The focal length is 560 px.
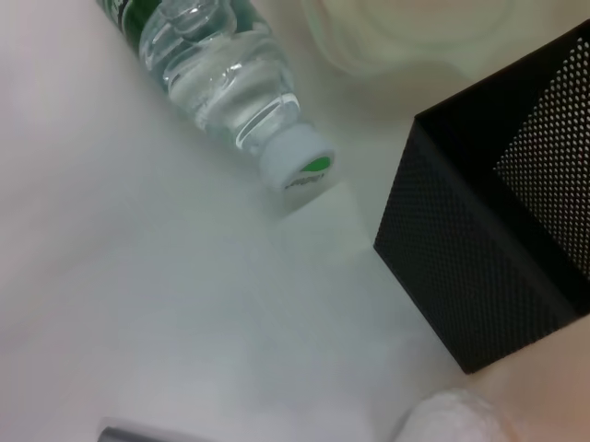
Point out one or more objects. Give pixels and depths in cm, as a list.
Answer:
- pen holder [498, 239]: 15.6 cm
- paper ball [451, 420]: 21.5 cm

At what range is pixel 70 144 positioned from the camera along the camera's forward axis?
288 millimetres

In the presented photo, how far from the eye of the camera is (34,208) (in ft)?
0.901

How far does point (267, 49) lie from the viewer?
251 mm

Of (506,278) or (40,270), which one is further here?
(40,270)

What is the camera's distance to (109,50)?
12.22 inches

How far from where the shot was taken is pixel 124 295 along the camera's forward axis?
0.844 feet

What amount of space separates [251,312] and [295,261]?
0.103 feet

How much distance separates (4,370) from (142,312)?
0.205ft

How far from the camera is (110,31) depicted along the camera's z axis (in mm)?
315

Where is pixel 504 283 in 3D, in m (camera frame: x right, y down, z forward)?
(0.060, 0.018, 0.167)

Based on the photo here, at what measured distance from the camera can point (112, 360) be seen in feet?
0.807

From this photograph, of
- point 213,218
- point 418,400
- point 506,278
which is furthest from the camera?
point 213,218

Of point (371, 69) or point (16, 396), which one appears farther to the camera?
point (371, 69)

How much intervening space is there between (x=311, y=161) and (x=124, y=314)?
10.9 centimetres

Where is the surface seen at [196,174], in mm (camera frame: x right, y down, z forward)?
(-53, -24, 281)

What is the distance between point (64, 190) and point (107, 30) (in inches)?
3.90

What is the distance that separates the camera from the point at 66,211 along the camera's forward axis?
0.274m
